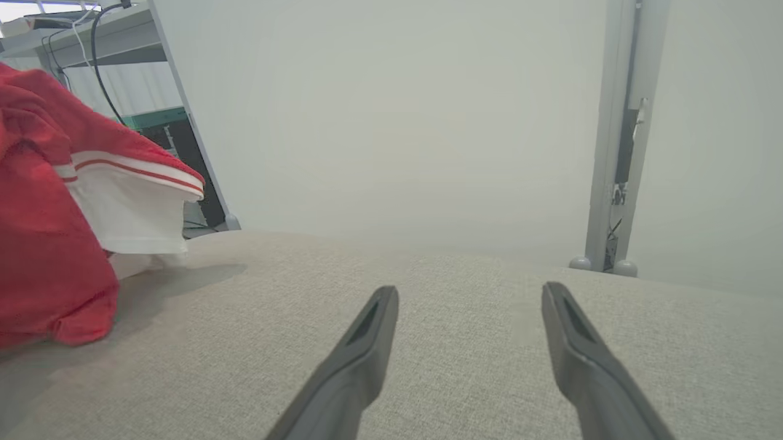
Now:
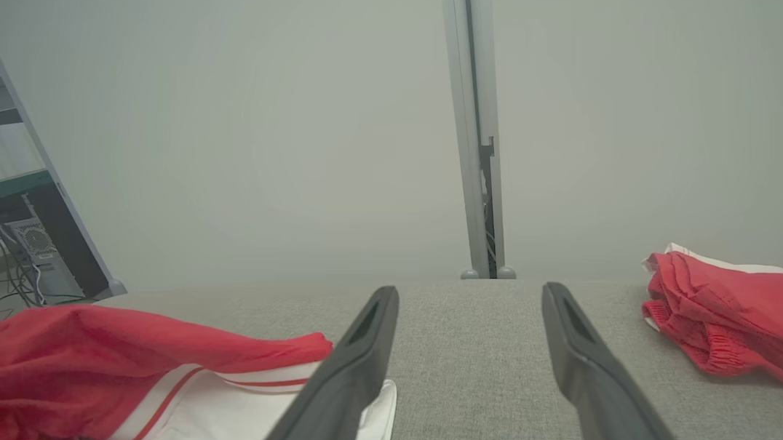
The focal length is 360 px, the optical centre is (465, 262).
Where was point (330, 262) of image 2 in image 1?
[428, 227]
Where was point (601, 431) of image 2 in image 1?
on the gripper
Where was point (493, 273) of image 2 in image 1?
[609, 266]
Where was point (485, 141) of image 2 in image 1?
[633, 104]
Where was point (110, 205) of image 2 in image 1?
[234, 143]
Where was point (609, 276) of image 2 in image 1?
[761, 295]
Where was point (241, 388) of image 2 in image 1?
hidden
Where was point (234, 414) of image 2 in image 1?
hidden
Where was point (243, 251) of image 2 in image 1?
[346, 203]
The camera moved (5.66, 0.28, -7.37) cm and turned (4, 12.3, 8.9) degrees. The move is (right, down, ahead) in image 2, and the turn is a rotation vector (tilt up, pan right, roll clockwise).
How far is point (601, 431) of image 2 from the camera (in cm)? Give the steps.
In image 1: it moves with the camera, so can't triangulate
Depth ≈ 6.6 cm
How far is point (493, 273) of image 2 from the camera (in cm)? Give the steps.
In image 1: (609, 266)
Lens distortion: small
With the camera's turn undone = (609, 266) rotated by (-4, -12.3, -8.9) degrees = (526, 275)
Shift in x = 526 − 493 = 33 px
Pixels from centre = 526 − 465 = 61 px
Depth = (focal length × move right − pixels from centre × move ahead) ÷ shift = (360 × 5.66 − 61 × (-7.37)) ÷ 33 = (2037.6 − (-449.57)) ÷ 33 = 2487.17 ÷ 33 = 75.4 cm
